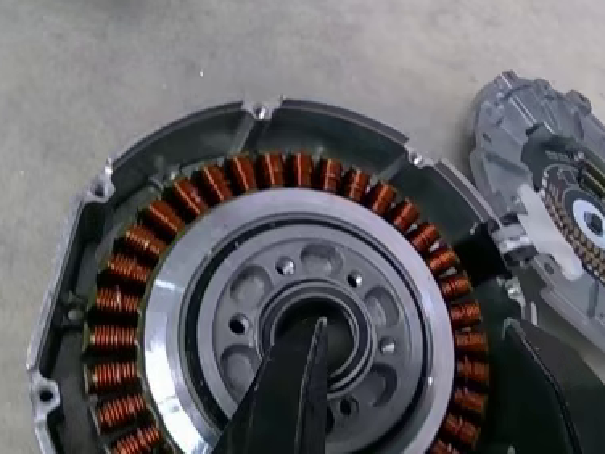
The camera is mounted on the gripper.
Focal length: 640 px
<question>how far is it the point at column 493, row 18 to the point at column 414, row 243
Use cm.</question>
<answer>Around 11.1 centimeters</answer>
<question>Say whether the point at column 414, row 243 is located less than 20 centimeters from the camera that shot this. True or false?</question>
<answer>True</answer>
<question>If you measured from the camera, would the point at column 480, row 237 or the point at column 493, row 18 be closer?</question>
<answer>The point at column 480, row 237</answer>
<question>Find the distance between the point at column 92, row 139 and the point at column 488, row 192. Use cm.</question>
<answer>Around 8.3 centimeters</answer>
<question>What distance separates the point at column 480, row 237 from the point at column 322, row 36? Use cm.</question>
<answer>Around 7.1 centimeters</answer>
